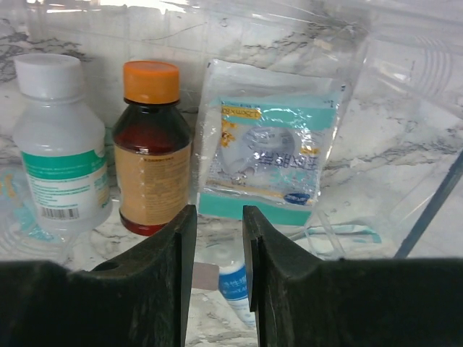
From the fingertips, the distance to the white bottle @ column 58, row 135 comes to 9.1 cm.
The straight-line distance between the gripper tips and the orange cap is 7.2 cm.
